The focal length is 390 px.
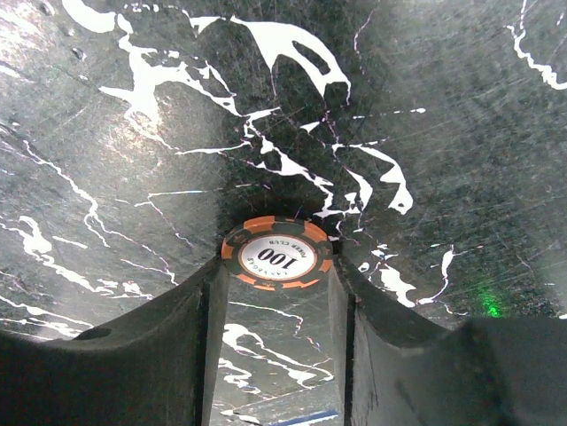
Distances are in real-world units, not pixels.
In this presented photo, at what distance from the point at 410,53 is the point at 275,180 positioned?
5.2 cm

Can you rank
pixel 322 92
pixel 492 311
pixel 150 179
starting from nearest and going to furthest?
pixel 322 92 → pixel 150 179 → pixel 492 311

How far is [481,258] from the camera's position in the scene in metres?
0.151

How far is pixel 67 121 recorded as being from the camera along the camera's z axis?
0.102 meters

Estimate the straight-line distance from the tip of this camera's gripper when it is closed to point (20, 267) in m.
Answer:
0.100

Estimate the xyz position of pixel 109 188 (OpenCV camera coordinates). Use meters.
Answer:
(-0.054, -0.008, 0.121)

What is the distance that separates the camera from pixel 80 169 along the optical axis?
11.5 cm

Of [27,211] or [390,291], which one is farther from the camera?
[390,291]

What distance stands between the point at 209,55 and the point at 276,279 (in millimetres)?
86

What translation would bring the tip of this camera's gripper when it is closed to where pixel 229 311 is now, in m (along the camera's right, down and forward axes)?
(-0.023, 0.027, 0.032)

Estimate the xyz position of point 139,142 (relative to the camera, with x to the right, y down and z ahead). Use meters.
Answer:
(-0.040, -0.019, 0.107)

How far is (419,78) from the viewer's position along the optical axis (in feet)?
0.305

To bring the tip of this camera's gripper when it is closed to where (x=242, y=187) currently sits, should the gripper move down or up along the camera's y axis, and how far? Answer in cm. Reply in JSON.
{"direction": "up", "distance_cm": 2.7}

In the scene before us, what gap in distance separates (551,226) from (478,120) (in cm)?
6.4

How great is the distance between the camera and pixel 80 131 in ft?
0.343

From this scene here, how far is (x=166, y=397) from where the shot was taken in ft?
0.257

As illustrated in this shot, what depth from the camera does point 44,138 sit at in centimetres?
10.6

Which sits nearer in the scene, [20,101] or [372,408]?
[372,408]

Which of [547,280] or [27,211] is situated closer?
[27,211]

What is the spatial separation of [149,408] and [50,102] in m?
0.077

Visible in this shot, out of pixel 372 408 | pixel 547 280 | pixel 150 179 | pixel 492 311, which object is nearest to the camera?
pixel 372 408

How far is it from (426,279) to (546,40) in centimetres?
10.2

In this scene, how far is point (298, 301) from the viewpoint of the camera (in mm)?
174

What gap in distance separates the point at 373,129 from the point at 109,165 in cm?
7.6

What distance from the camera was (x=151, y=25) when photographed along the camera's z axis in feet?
0.275

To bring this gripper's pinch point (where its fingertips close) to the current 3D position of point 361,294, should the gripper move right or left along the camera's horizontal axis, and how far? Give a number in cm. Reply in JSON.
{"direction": "right", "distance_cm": 2.3}

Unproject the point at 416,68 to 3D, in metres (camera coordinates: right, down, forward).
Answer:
(0.032, -0.035, 0.091)
